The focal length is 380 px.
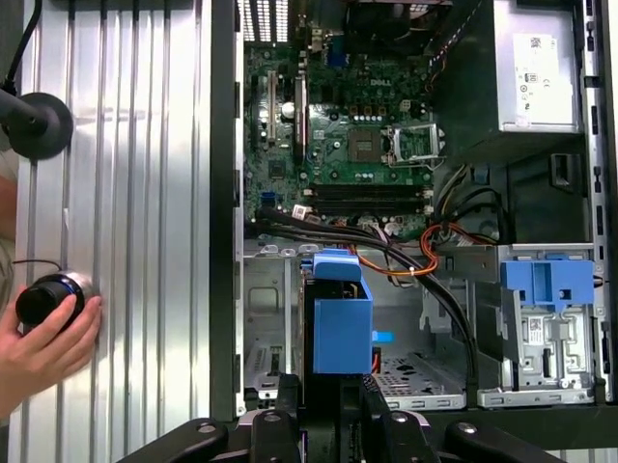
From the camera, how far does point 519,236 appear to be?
476 millimetres

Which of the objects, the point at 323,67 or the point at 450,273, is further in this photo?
the point at 323,67

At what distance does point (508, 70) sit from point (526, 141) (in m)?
0.072

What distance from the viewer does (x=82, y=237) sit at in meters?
0.473

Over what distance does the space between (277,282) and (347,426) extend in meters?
0.357

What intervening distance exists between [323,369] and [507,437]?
2.17 inches

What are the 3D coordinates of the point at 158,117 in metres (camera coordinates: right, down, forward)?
(-0.193, -0.152, 0.486)

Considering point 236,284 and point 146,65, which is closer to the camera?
point 236,284

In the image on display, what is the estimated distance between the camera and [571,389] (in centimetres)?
33.3

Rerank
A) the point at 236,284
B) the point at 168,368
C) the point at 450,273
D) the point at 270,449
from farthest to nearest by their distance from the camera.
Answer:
the point at 168,368, the point at 450,273, the point at 236,284, the point at 270,449

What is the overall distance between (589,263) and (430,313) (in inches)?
6.42

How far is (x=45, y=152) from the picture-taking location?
0.470 meters

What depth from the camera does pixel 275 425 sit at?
10.5 centimetres

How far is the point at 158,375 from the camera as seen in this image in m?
0.472

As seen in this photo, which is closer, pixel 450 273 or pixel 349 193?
pixel 450 273

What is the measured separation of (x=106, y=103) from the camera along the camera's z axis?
1.585 ft

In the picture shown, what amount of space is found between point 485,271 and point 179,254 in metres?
0.351

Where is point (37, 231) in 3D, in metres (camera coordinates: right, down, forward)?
(-0.337, -0.005, 0.468)

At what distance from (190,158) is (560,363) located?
45.6cm

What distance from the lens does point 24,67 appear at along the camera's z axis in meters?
0.479

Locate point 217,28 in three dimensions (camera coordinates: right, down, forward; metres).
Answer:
(-0.077, -0.176, 0.320)

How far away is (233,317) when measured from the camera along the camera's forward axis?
0.307 m

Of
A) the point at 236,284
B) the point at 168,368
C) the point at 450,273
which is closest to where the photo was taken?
the point at 236,284
